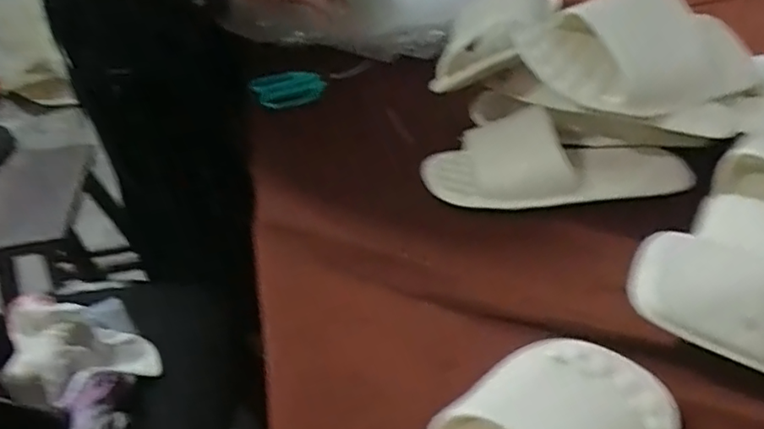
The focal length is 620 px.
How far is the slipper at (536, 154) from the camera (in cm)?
55.4
